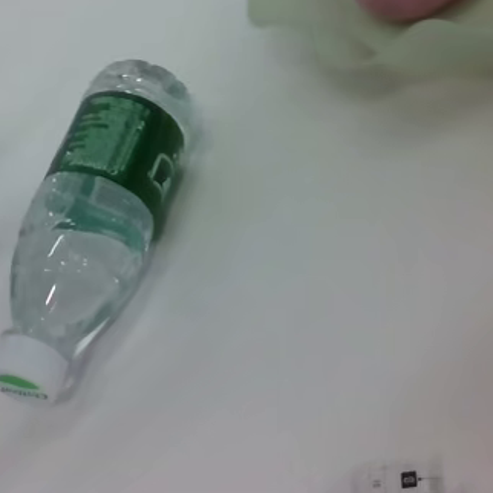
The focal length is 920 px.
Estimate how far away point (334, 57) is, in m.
0.397
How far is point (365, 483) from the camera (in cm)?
30.6
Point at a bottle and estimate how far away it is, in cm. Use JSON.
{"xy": [95, 218], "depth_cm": 42.2}
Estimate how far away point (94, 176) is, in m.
0.430
